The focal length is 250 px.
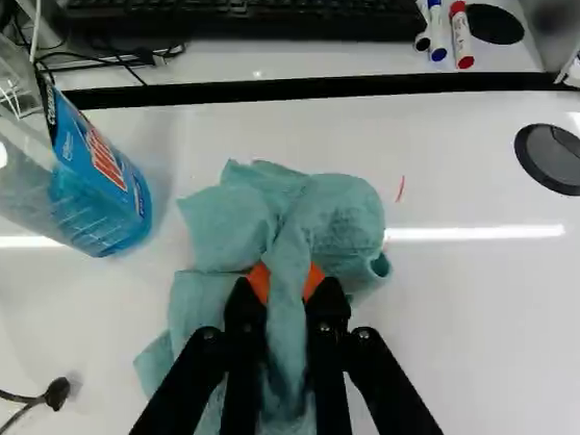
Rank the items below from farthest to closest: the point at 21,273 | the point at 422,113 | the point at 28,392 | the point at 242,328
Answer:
the point at 422,113 → the point at 21,273 → the point at 28,392 → the point at 242,328

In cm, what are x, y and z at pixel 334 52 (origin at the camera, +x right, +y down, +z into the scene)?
(5.5, -20.3, 31.8)

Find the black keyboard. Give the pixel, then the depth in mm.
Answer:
(245,9), 296 mm

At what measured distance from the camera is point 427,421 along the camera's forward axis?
84mm

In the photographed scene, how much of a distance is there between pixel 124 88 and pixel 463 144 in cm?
38.2

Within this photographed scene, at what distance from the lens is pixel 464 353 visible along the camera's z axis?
0.610 feet

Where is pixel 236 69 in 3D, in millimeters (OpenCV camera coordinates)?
(-64, -177, 305)

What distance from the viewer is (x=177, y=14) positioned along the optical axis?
295 mm

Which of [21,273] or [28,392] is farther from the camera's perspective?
[21,273]

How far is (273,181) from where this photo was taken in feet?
0.567

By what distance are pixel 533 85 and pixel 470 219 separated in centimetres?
22.1

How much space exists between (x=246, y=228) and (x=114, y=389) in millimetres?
156

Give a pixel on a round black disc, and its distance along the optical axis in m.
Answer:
(558, 159), 0.259 m

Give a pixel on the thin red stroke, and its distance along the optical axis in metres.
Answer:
(401,188), 0.246 metres

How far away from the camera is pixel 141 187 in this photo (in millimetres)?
212

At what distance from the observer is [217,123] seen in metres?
0.276

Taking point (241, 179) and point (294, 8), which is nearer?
point (241, 179)

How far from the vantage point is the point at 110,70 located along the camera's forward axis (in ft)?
0.986

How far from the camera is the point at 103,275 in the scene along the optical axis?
20.6 cm

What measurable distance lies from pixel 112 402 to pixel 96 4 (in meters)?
0.428
